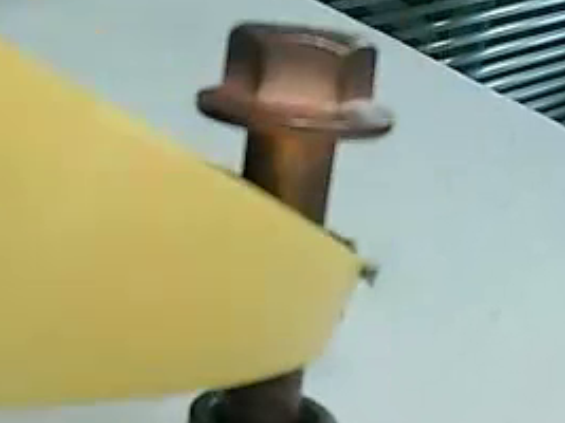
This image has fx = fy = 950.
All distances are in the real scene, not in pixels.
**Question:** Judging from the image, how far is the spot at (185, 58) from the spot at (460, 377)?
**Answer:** approx 32.5 centimetres

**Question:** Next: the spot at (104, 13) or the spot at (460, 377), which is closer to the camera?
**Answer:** The spot at (460, 377), by the look of it.

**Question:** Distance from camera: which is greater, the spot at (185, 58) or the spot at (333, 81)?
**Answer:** The spot at (185, 58) is further away.

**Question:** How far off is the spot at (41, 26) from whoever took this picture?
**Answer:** 62.9 centimetres or so.

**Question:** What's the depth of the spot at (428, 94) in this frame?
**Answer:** That's 57.0 centimetres.

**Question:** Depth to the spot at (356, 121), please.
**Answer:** That's 11.0 centimetres.

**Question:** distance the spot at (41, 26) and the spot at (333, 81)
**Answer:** ~55.4 centimetres

